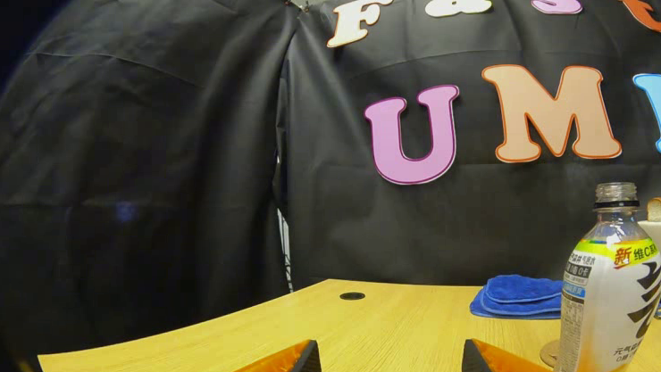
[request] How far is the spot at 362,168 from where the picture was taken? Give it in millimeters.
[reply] 888
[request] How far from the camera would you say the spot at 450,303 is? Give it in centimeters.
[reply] 51
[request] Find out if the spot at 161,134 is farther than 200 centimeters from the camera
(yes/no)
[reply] no
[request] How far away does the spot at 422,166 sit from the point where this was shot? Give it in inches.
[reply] 31
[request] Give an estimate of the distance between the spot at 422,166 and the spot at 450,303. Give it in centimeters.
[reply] 44
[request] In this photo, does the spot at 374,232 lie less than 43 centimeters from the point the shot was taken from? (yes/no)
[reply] no
